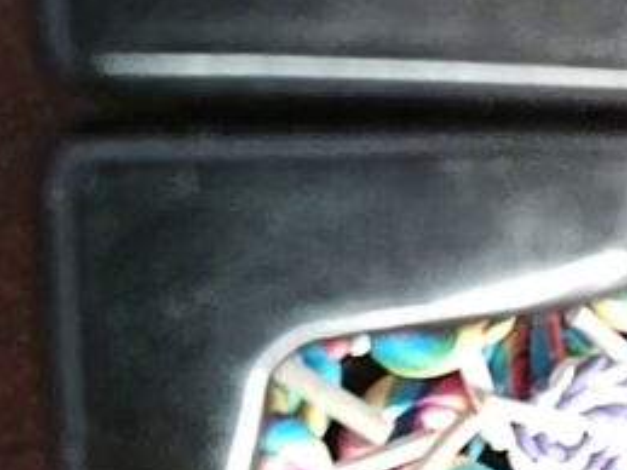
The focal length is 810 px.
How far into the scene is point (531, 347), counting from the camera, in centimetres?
11.8 cm

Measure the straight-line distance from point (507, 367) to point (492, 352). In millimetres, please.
5 mm

